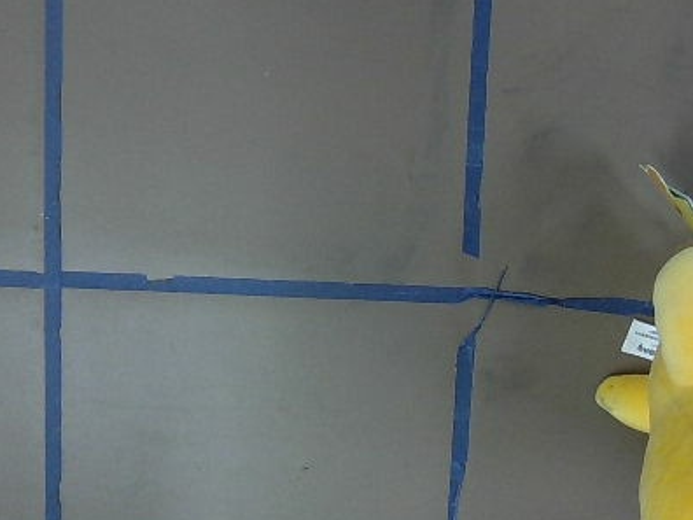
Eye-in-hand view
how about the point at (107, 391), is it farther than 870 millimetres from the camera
no
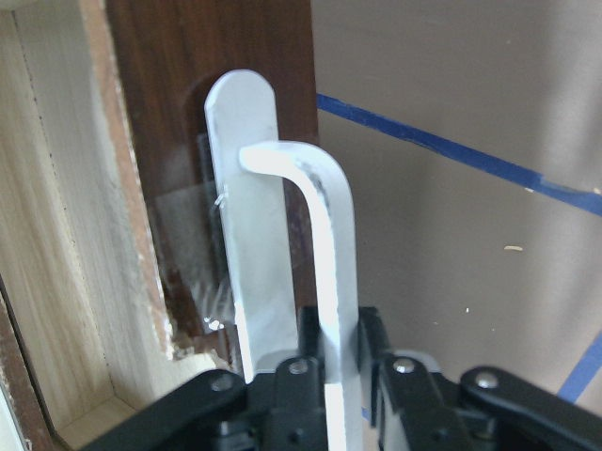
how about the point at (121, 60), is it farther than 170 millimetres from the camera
no
